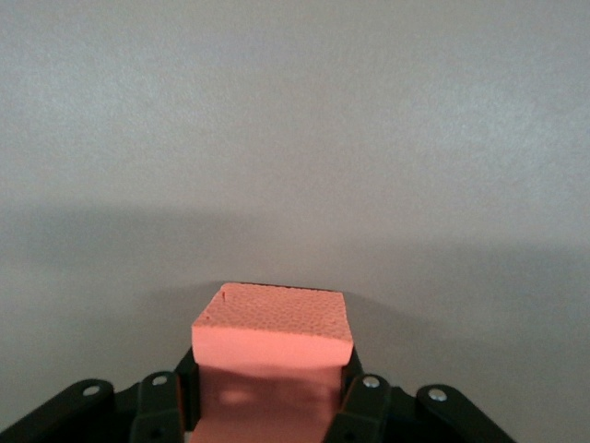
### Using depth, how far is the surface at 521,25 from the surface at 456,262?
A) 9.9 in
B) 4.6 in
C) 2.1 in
B)

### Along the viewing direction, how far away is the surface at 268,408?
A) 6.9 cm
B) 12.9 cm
B)

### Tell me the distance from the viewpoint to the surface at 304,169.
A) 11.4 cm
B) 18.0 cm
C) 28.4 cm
B)

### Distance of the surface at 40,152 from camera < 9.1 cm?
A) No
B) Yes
A)

